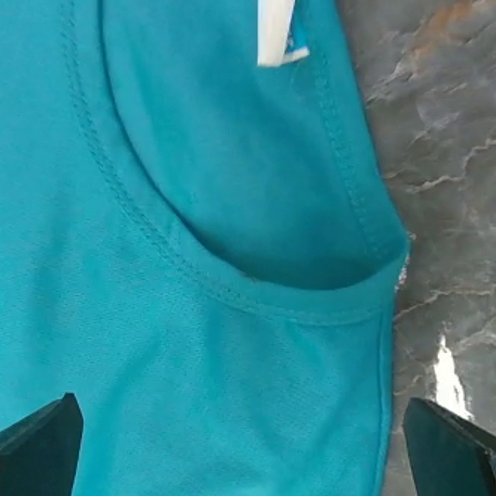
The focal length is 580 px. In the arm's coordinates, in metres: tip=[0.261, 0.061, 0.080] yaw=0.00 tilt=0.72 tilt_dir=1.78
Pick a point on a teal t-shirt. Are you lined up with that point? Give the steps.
Teal t-shirt: pixel (51, 188)
Where the gripper would land if lowered vertically: (274, 360)
Error right in the image ~ -0.082 m
Error up in the image ~ 0.062 m
Image right, in the arm's axes = (cos(yaw), sin(yaw)) = (cos(0.00), sin(0.00)) = (1.000, 0.000)
Image up, in the arm's axes = (-sin(yaw), cos(yaw)) = (0.000, 1.000)
Move = error right * image right + error up * image up = -0.082 * (1.000, 0.000) + 0.062 * (0.000, 1.000) = (-0.082, 0.062) m
New position = tip + move = (0.261, 0.061) + (-0.082, 0.062) = (0.179, 0.123) m
Length of the move = sqrt((-0.082)**2 + 0.062**2) = 0.103 m
Lined up (within 0.02 m)? 0.103 >= 0.02, so no
